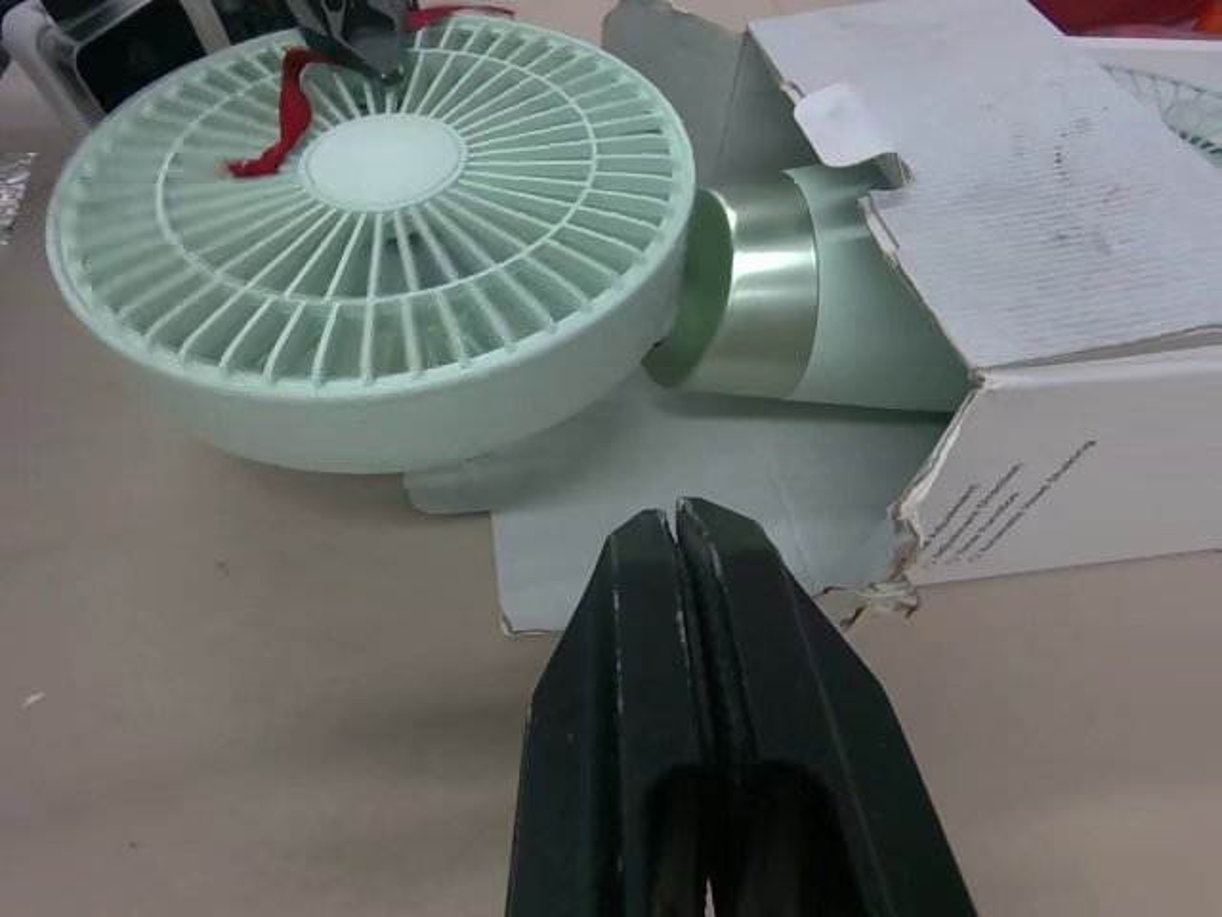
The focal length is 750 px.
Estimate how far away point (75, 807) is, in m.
0.141
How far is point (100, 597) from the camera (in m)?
0.168
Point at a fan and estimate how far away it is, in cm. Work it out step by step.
Location: (384, 251)
Edges: (54, 276), (687, 224)
Size in pixels = √((687 - 54)² + (276 - 224)²) = 635 px
Actual size ≈ 12.5 cm
Distance = focal length · actual size / size in pixels = 750 · 12.5 / 635 = 14.8 cm
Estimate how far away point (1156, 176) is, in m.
0.168
